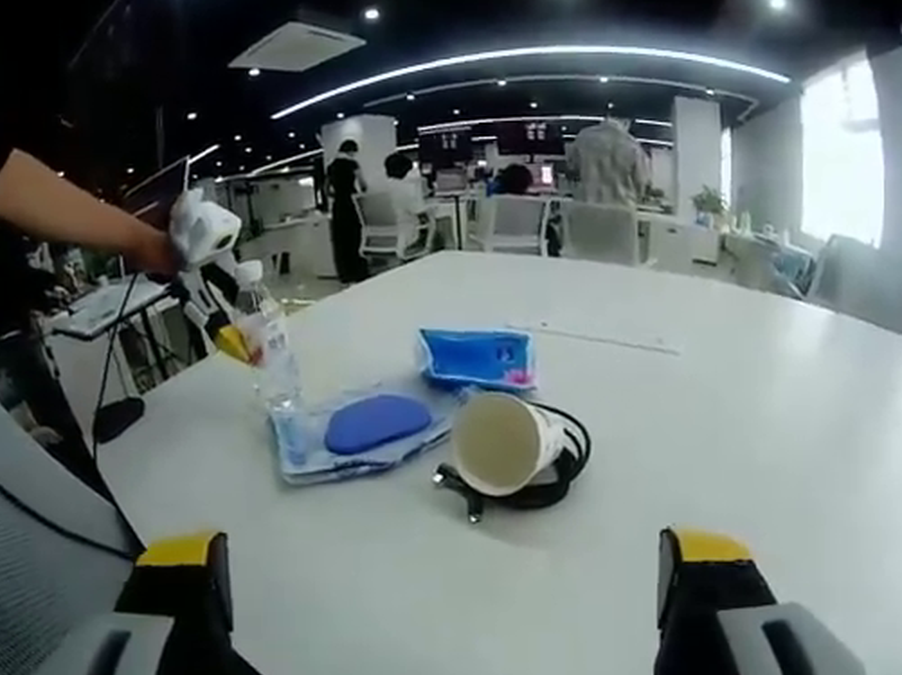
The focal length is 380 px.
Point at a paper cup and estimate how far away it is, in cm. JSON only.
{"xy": [505, 440], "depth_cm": 25.9}
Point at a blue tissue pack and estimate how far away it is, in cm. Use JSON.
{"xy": [461, 359], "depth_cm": 44.1}
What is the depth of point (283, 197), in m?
4.908
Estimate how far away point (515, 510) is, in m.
0.282
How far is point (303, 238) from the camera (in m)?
4.528
